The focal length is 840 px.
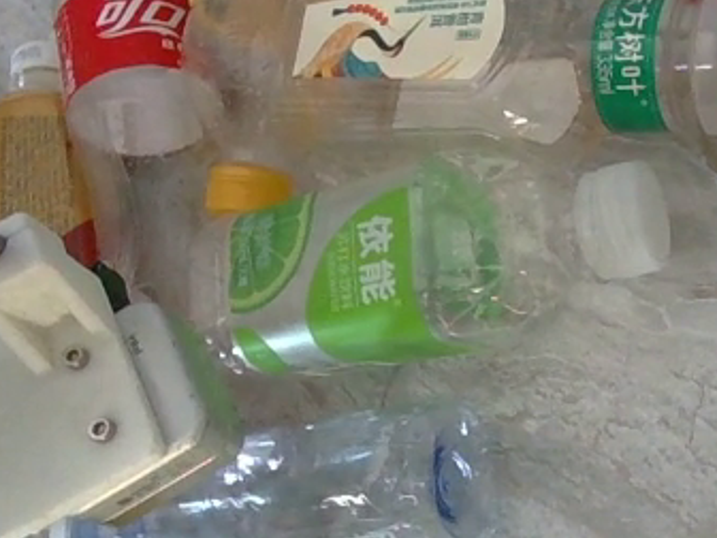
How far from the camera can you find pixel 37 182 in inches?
14.45

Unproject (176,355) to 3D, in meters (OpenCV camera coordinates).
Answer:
(-0.040, 0.020, 0.194)

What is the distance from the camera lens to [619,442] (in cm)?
24.8

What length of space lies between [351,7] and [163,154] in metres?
0.14

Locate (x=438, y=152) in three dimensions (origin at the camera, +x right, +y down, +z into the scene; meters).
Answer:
(0.027, -0.038, 0.275)

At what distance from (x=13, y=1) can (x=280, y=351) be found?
35.7 cm

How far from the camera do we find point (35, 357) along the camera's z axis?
0.622ft

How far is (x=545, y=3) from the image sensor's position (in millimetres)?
236

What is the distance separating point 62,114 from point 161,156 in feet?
0.15

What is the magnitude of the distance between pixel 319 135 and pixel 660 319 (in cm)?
12.9

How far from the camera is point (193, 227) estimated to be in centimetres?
38.9

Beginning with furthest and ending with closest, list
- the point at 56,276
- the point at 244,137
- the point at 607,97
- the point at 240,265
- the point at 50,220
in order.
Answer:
the point at 50,220
the point at 244,137
the point at 240,265
the point at 607,97
the point at 56,276

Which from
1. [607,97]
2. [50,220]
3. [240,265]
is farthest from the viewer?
[50,220]

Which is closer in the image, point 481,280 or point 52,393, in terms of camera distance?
point 52,393

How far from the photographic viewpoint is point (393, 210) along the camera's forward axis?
0.25m

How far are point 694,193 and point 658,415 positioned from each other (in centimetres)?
7.0

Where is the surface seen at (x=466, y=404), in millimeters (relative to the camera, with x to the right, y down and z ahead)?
(37, 47, 285)

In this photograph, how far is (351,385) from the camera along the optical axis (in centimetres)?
31.7

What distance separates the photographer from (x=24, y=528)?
0.622ft

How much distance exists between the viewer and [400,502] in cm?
25.4

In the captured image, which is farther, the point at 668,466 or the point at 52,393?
the point at 668,466

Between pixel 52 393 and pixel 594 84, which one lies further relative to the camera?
pixel 594 84

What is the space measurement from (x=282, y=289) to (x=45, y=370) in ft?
0.29
